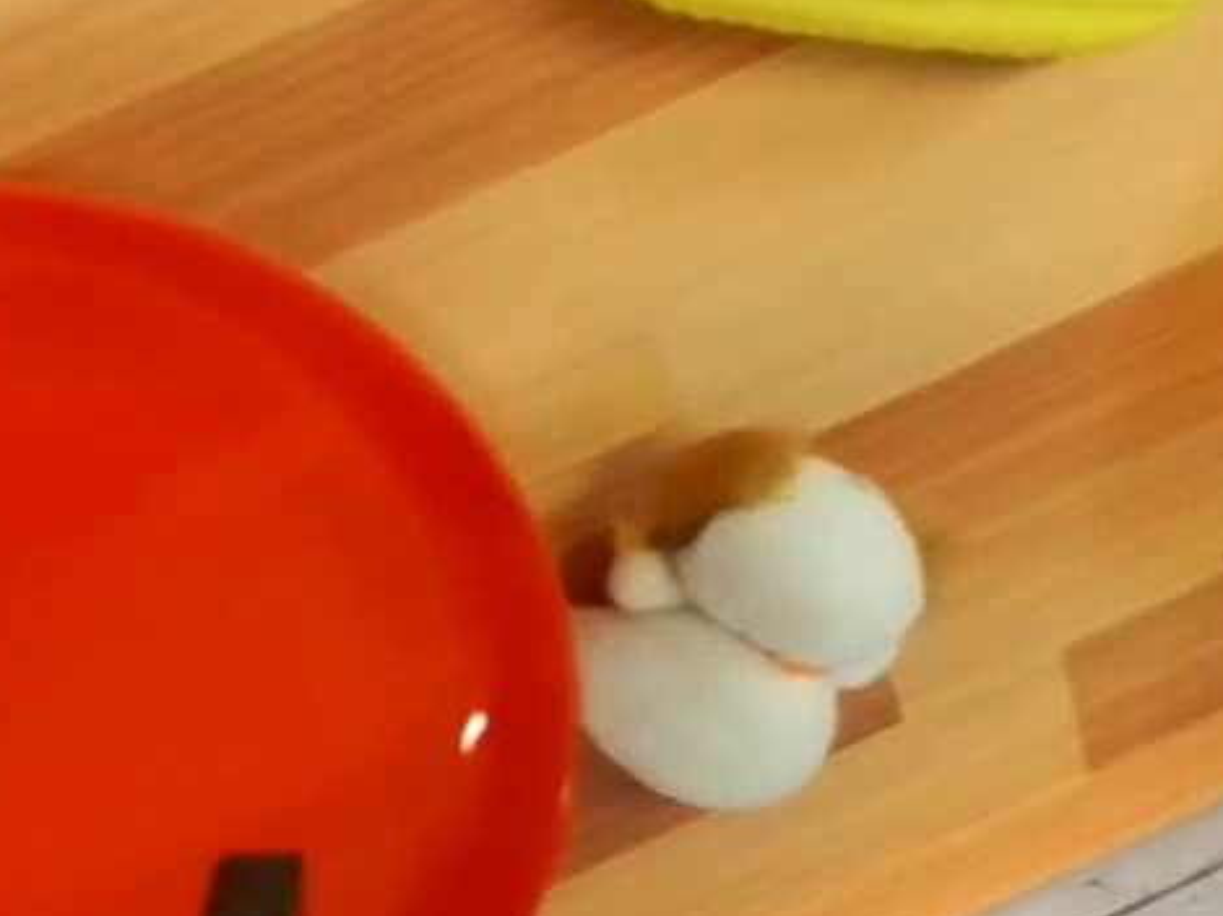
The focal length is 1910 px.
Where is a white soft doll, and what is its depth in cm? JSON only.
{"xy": [771, 568], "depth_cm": 27.4}
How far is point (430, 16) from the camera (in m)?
0.257
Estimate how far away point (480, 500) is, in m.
0.277
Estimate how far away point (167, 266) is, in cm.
25.6
